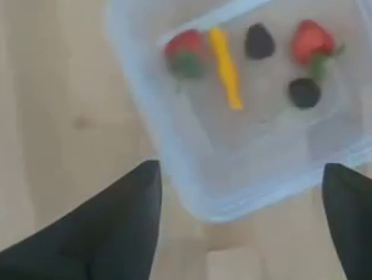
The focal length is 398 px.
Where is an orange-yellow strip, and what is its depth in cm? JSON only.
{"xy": [225, 68], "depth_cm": 32.5}
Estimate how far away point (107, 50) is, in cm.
32.7
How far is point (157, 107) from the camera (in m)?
0.330
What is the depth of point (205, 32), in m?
0.323
